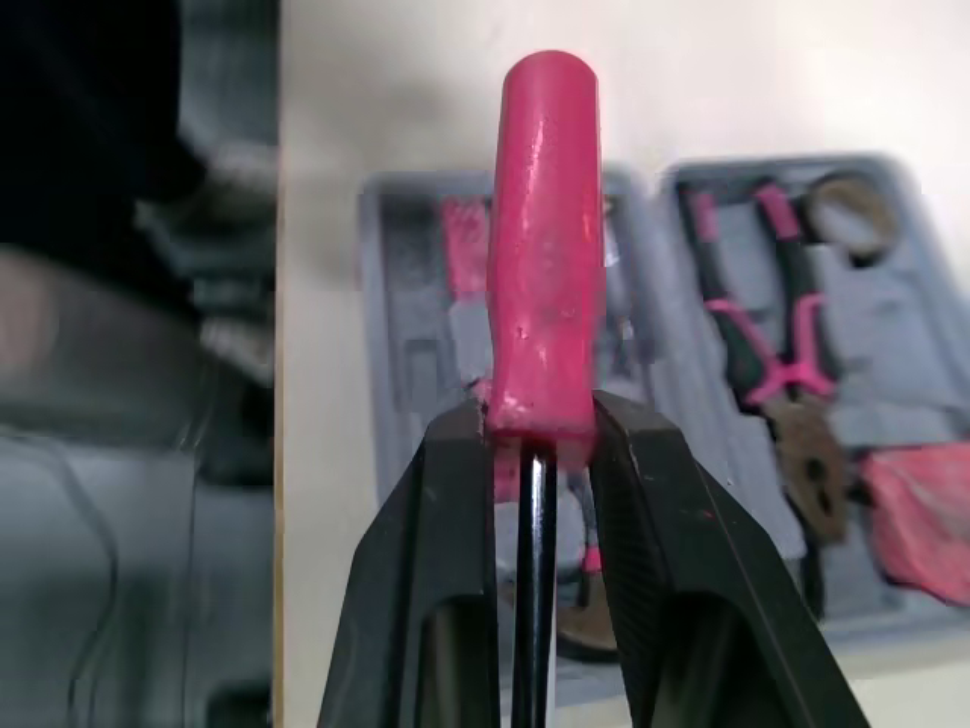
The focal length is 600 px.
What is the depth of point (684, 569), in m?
0.061
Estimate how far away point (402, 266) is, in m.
0.238
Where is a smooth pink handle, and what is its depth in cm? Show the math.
Position in the image: (547, 211)
Edges: (489, 254), (601, 259)
Size in the image = √((601 − 489)² + (259 − 254)²) = 112 px
Real size ≈ 1.9 cm
Depth = focal length × real size ÷ size in the image = 600 × 1.9 ÷ 112 = 10.2 cm
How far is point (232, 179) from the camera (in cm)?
90.7
